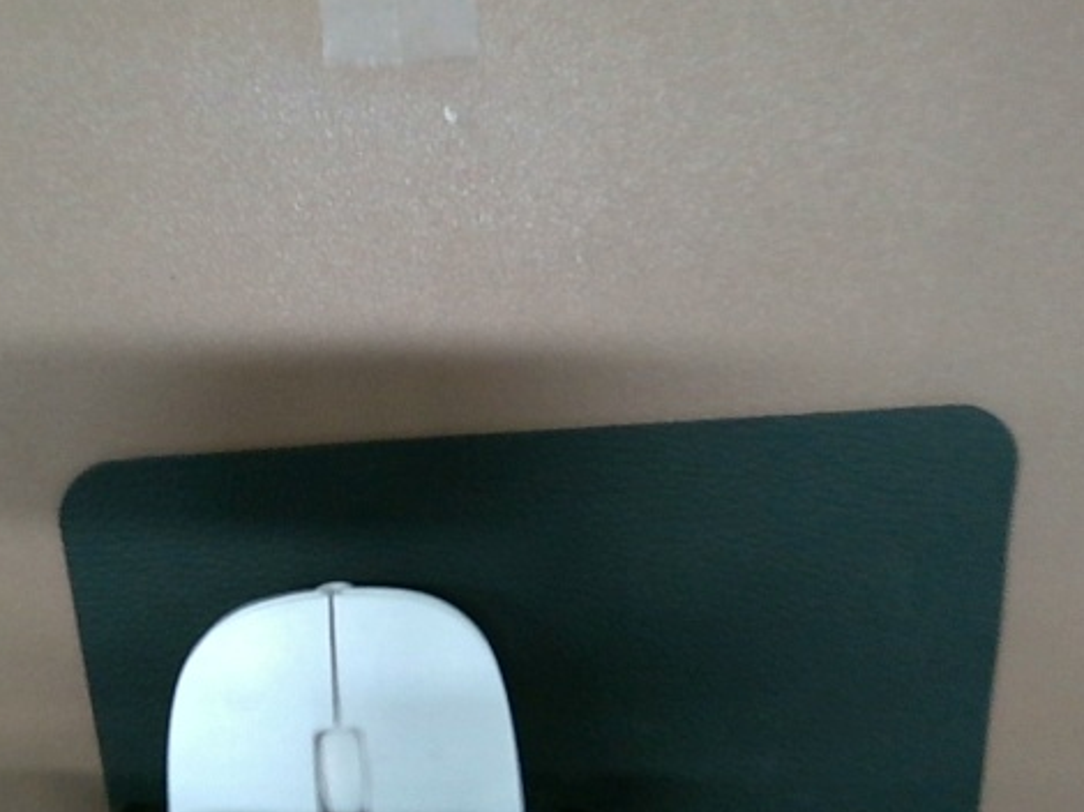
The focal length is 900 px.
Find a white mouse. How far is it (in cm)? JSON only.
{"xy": [349, 707], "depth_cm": 14.6}
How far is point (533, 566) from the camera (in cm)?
15.2
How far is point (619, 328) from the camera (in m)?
0.144
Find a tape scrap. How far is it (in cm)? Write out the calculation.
Location: (395, 3)
Opposite edges: (319, 6), (478, 6)
Size in the image = 478 − 319 = 159 px
Physical size ≈ 2.4 cm
Distance = focal length × physical size / size in the image = 900 × 2.4 / 159 = 13.6 cm
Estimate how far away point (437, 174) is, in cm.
13.8
